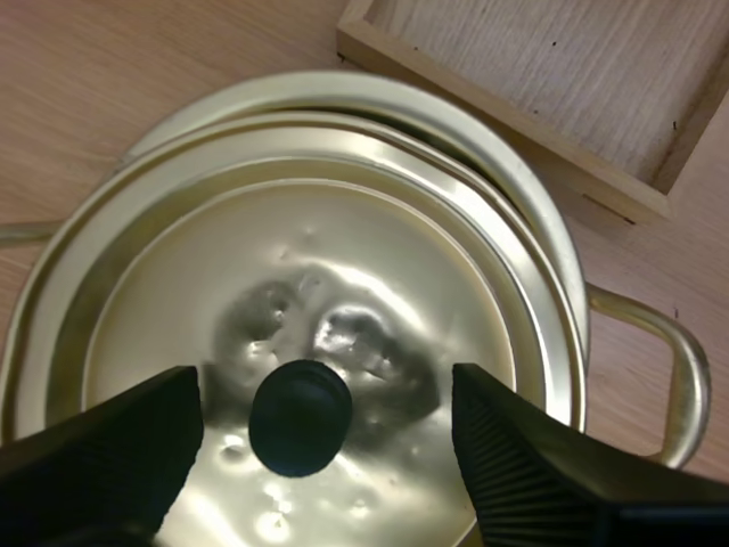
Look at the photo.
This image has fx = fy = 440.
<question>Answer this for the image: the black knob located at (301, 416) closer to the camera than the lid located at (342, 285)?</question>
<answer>Yes</answer>
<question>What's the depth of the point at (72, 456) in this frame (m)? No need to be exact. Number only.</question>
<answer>0.08</answer>
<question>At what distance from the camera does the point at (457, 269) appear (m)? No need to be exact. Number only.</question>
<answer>0.14</answer>
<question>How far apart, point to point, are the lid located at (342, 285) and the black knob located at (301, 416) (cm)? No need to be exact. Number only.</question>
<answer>4</answer>
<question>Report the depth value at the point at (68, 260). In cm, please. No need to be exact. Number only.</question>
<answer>13</answer>
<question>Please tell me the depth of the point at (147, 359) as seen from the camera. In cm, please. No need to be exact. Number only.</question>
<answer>14</answer>
